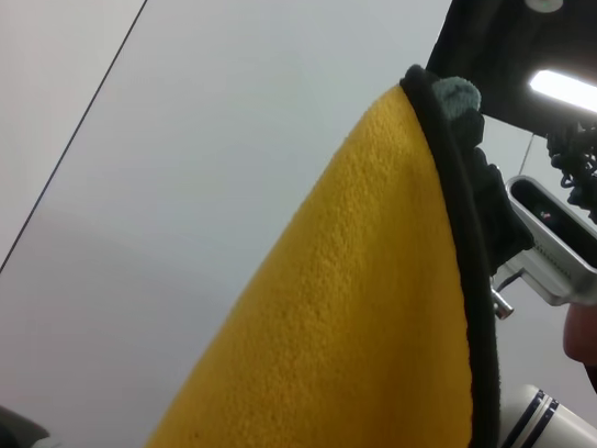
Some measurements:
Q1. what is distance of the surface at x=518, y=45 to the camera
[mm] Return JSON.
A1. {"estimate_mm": 4128}

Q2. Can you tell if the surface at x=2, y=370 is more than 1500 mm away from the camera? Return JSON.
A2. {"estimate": false}

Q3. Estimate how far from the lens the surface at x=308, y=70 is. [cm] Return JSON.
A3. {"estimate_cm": 89.2}

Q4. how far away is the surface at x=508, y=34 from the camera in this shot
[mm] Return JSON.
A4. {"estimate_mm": 4109}

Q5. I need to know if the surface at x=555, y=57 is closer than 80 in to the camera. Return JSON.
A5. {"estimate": false}

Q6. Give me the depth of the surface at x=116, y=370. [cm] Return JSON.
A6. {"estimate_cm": 77.8}

